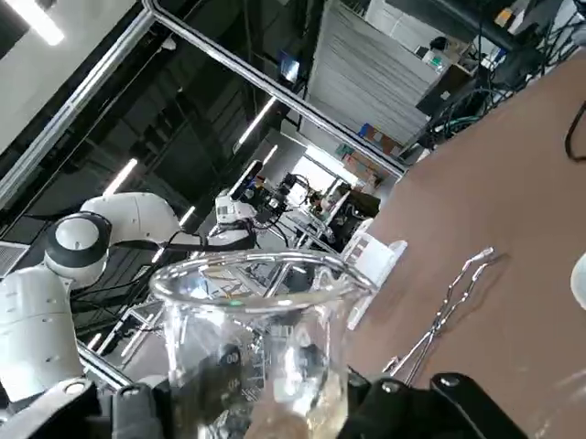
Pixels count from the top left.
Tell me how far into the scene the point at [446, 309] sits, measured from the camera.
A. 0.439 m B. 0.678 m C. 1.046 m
A
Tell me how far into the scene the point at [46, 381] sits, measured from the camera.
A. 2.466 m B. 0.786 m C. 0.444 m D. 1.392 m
C
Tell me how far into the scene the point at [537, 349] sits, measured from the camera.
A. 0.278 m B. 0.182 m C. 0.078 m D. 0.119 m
A
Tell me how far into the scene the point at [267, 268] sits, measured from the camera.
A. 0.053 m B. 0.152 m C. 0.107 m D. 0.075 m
B
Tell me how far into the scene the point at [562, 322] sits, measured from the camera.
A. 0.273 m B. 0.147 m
A
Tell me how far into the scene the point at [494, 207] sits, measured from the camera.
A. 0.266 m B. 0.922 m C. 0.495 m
C
